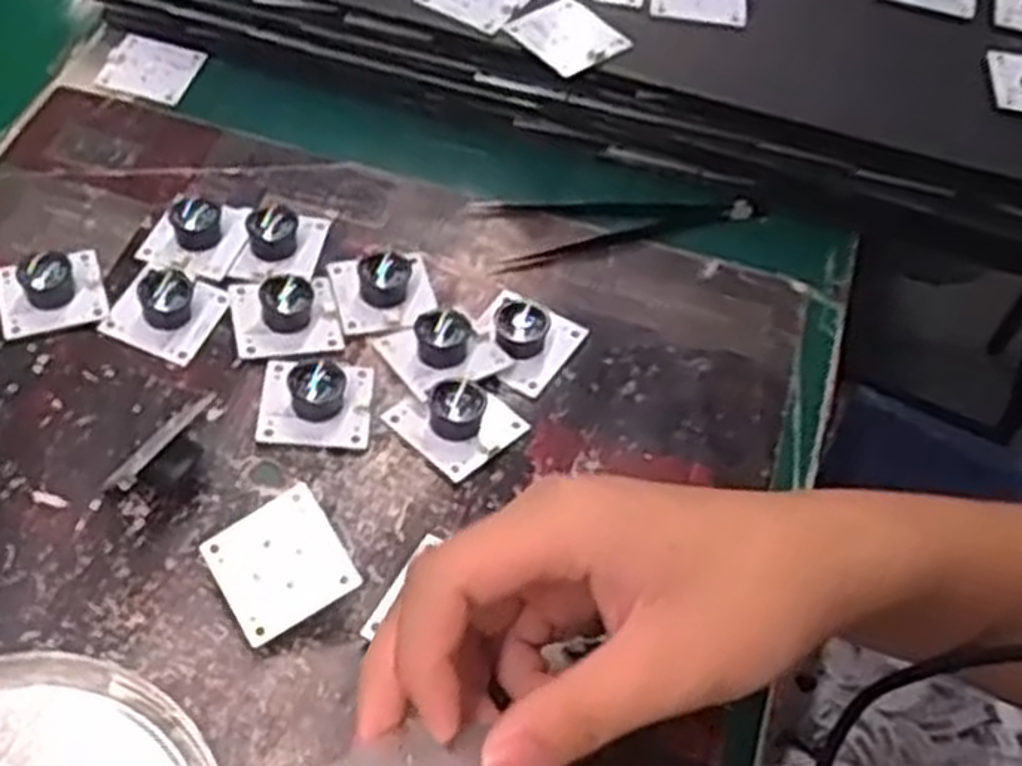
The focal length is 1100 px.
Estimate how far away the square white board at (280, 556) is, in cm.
38.1
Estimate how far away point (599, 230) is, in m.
0.497
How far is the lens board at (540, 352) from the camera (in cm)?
45.4
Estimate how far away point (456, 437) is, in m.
0.423
